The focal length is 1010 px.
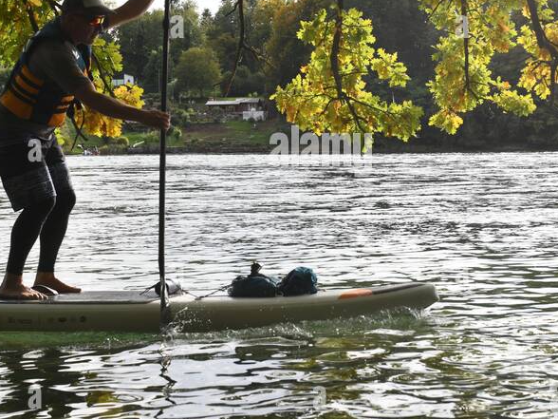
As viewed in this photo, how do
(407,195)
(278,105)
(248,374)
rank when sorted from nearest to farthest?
(248,374), (278,105), (407,195)

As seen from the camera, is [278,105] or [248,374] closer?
[248,374]

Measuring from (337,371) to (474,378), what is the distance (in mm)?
1204

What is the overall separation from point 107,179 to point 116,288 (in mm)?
41805

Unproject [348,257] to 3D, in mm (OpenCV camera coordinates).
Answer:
(1272, 864, 18336)

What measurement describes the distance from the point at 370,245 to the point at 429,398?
12518 millimetres

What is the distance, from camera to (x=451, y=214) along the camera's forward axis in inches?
1104

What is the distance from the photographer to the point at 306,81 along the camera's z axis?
13412mm

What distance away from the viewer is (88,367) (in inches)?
372

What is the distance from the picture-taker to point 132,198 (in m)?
38.1

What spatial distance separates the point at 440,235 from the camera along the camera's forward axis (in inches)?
880

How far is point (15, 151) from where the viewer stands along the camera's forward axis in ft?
33.9

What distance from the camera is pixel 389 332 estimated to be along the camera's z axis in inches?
426

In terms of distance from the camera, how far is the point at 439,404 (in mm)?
7687

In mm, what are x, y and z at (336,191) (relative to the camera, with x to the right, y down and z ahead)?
(2271, -710, 39746)

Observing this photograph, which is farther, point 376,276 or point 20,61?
point 376,276

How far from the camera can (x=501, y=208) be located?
29.8 meters

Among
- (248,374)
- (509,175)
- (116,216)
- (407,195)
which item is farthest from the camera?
(509,175)

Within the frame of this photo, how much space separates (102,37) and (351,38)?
3.44 m

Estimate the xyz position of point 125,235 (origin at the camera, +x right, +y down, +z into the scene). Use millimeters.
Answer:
(-3534, 591, 23506)

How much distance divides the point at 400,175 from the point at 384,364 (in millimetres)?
43860

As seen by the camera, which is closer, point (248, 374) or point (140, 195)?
point (248, 374)

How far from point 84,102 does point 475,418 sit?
15.3 ft
